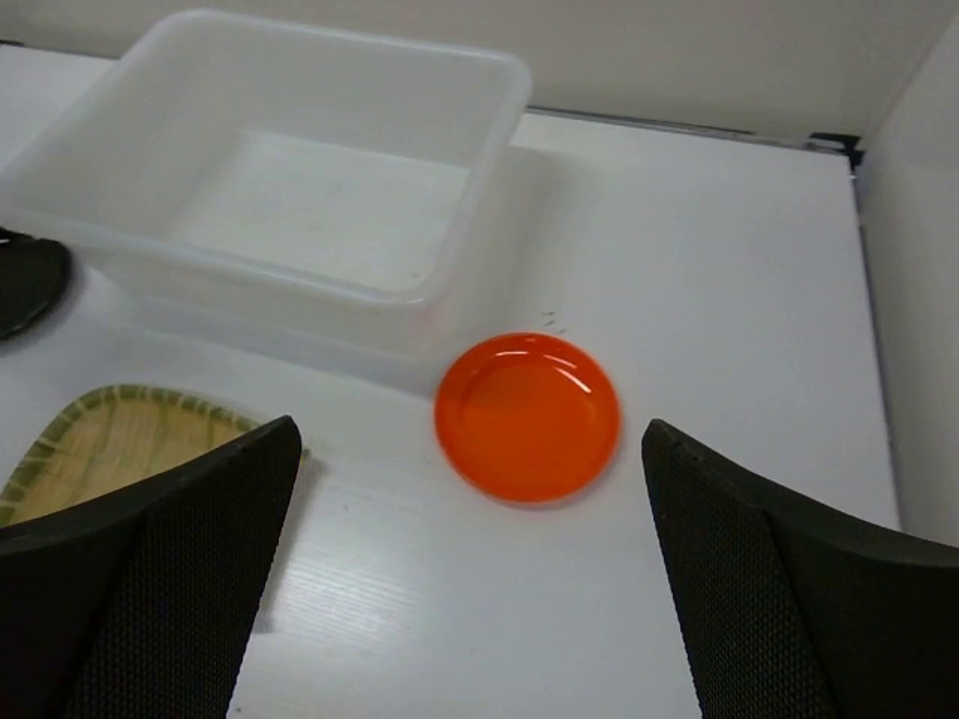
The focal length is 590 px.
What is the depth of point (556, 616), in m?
0.41
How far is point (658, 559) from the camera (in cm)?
43.1
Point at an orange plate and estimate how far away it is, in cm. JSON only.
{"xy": [528, 408], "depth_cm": 49.1}
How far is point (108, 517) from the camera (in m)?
0.08
